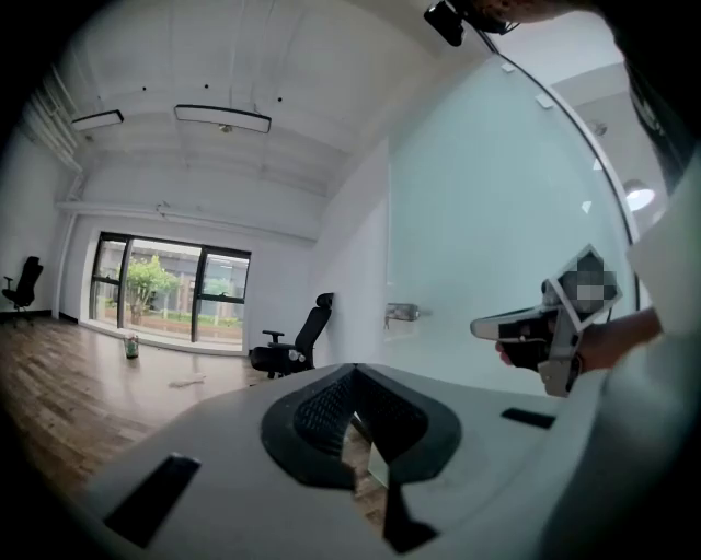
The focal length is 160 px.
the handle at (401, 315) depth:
73.0 cm
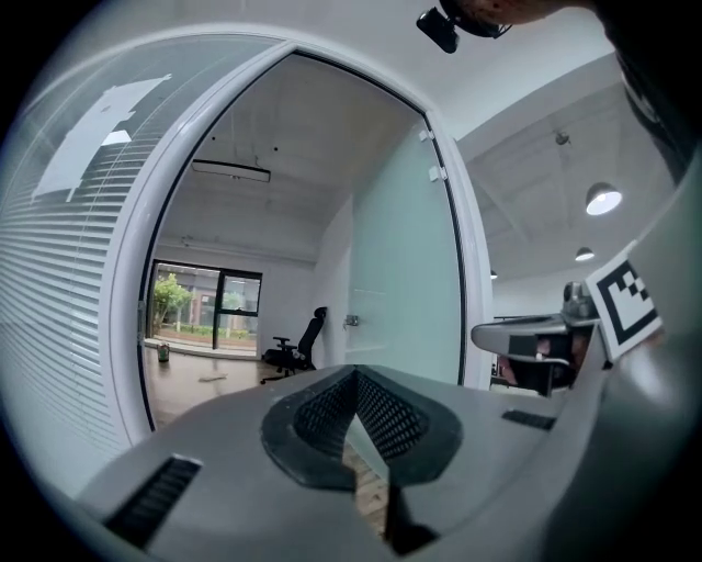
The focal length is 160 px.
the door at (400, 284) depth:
89.5 cm
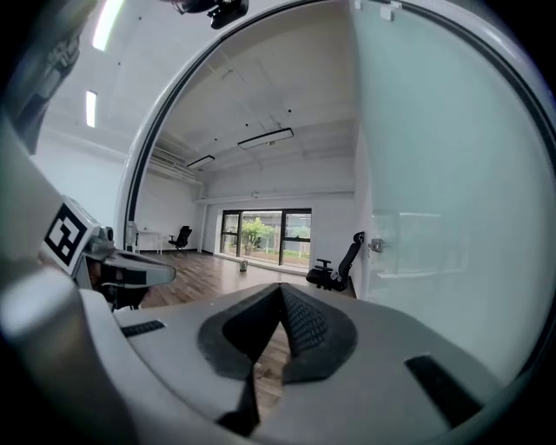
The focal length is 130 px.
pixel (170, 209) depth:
430.9 cm
